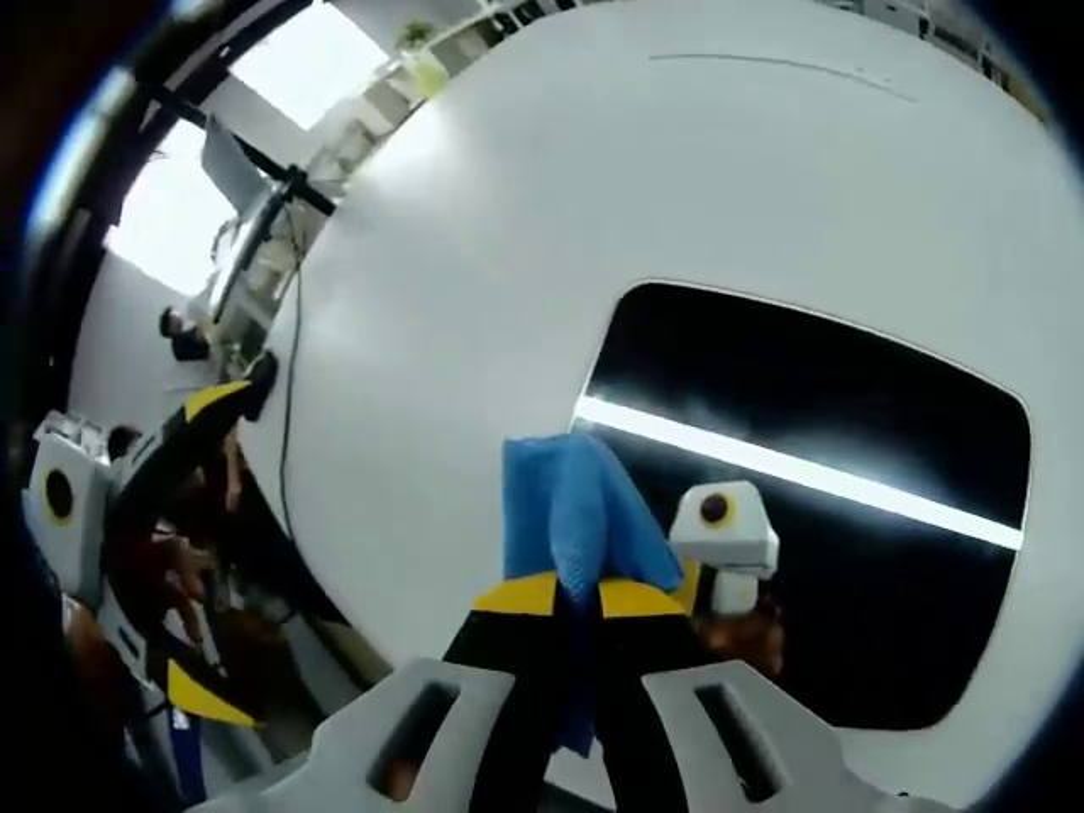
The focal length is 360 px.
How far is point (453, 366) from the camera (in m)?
0.198
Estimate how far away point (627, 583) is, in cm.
9.7
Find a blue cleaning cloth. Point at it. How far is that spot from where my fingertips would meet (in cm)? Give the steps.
Where the fingertips would meet: at (588, 560), depth ~ 12.8 cm
Blue cleaning cloth: at (581, 524), depth ~ 11.1 cm
Ahead = object depth - fingertip depth = 11.1 - 12.8 = -1.7 cm
Right of the fingertips ~ -0.4 cm
Down from the fingertips ~ -2.0 cm
Straight-line distance = sqrt(ahead**2 + right**2 + down**2) = sqrt((-1.7)**2 + (-0.4)**2 + (-2.0)**2) = 2.7 cm
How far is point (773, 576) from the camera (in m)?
0.103
